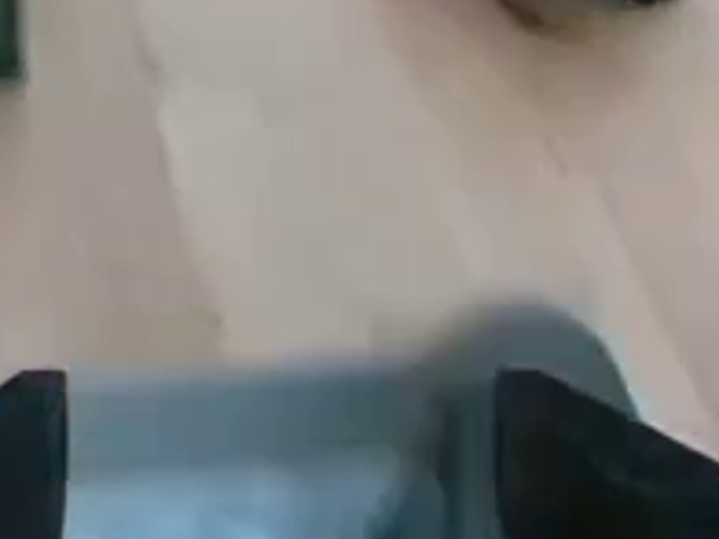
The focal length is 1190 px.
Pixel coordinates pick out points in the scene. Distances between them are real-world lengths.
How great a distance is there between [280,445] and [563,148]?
16.6cm

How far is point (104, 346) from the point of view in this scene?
34.6cm

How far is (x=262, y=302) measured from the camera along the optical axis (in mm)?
366

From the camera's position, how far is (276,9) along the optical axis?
439 mm

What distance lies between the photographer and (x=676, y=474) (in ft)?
0.285

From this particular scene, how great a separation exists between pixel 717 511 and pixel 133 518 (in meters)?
0.257

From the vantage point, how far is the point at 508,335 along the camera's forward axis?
280 mm

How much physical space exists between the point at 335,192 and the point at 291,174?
0.016 metres

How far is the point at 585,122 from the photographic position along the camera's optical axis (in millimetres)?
436

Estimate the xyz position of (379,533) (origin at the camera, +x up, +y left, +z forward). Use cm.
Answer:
(-6.9, -0.4, 32.2)

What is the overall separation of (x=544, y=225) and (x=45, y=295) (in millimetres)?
165

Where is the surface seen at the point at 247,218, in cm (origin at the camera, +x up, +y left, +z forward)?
(1.7, 3.7, 38.3)

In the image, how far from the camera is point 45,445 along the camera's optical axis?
0.089 metres

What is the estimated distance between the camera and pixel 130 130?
39.2 cm

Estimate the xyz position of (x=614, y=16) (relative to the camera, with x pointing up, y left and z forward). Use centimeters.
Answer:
(9.7, -9.5, 47.1)

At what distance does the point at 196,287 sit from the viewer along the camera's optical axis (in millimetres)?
364

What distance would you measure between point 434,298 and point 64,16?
167 mm
